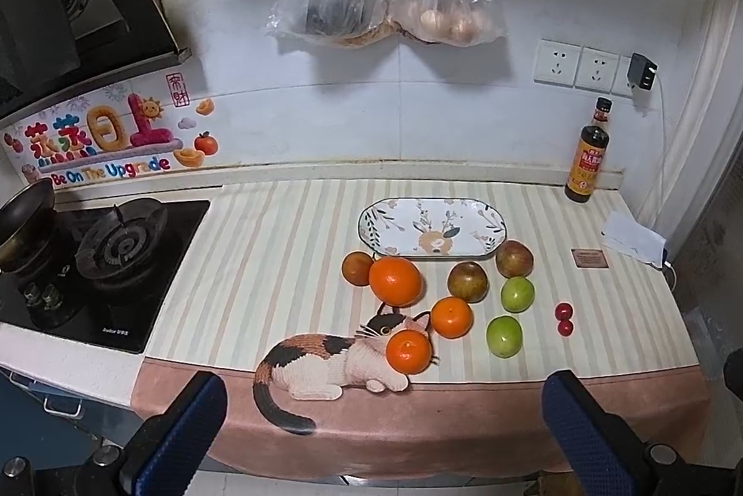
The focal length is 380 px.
**Question:** If fog creeps into the image from the top edge, which of the largest or the soy sauce bottle located at column 588, row 153 is swallowed first?
[a] the soy sauce bottle
[b] the largest
**Answer:** [a] the soy sauce bottle

**Question:** Suppose the camera were aimed squarely at the soy sauce bottle located at column 588, row 153. Which way, right or left, should it pan to center the largest?
[a] right
[b] left
**Answer:** [b] left

**Question:** From the camera's view, which side of the largest should I push, right or left, to slide it away from the soy sauce bottle located at column 588, row 153?
[a] right
[b] left
**Answer:** [a] right

**Question:** Treated as a south-up map, would the soy sauce bottle located at column 588, row 153 lie to the north of the largest?
[a] yes
[b] no
**Answer:** [b] no

